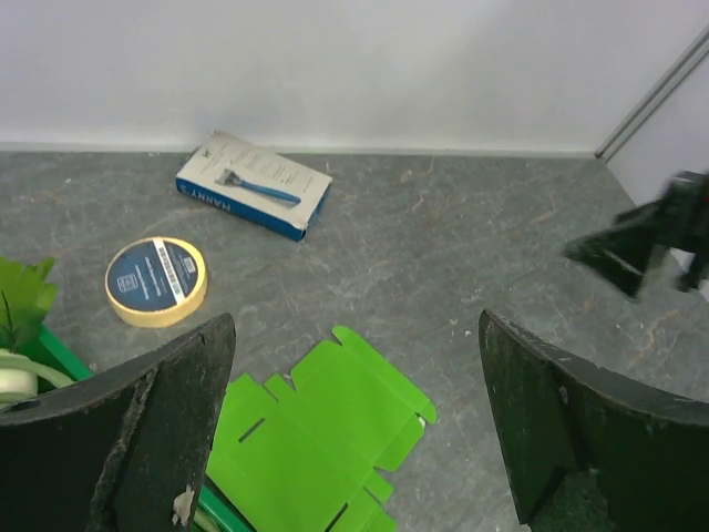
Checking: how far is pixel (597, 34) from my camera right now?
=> 70.5 centimeters
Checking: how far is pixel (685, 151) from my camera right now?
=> 81.8 centimeters
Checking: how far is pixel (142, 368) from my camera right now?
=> 9.5 centimeters
